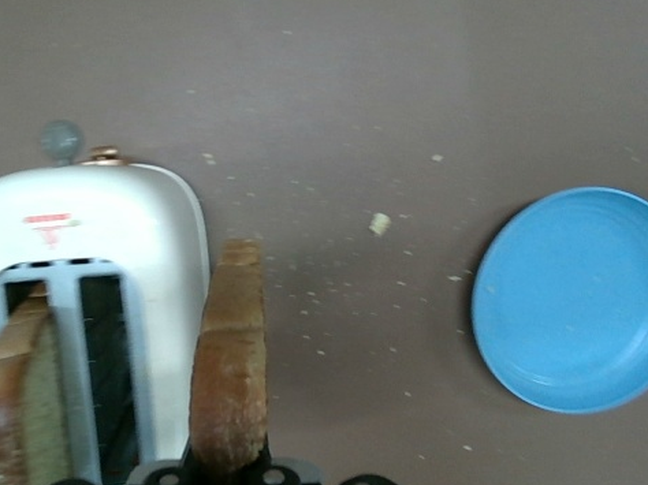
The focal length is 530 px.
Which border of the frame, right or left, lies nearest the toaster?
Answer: left
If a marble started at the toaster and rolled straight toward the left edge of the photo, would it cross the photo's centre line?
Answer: no
